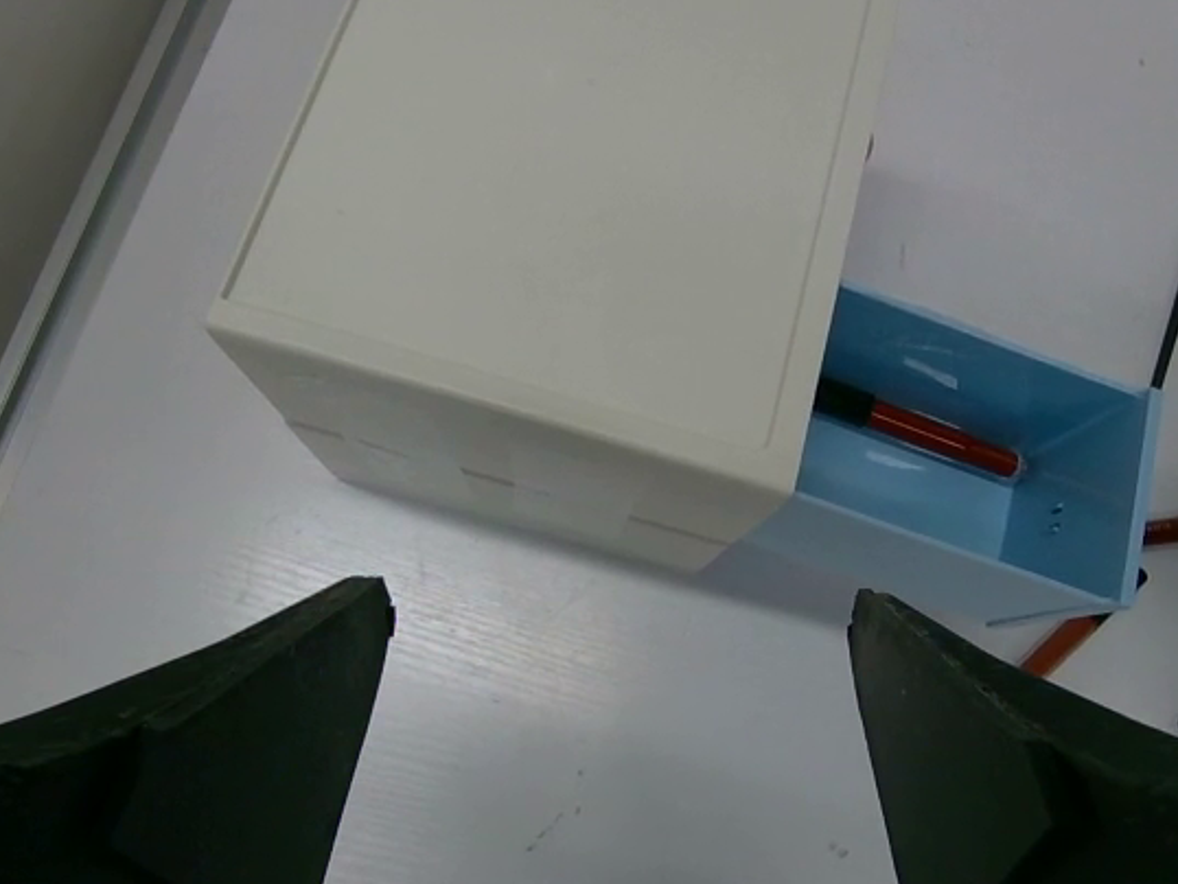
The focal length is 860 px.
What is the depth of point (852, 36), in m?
0.280
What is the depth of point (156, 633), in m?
0.361
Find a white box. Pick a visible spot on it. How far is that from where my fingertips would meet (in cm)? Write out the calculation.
Where the fingertips would meet: pixel (613, 605), depth ≈ 14.9 cm
White box: pixel (533, 283), depth ≈ 24.5 cm
Ahead = object depth - fingertip depth = 24.5 - 14.9 = 9.6 cm
Right of the fingertips ≈ -2.7 cm
Down from the fingertips ≈ -8.1 cm
Distance = sqrt(ahead^2 + right^2 + down^2) = sqrt(9.6^2 + (-2.7)^2 + (-8.1)^2) = 12.8 cm
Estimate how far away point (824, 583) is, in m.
0.403
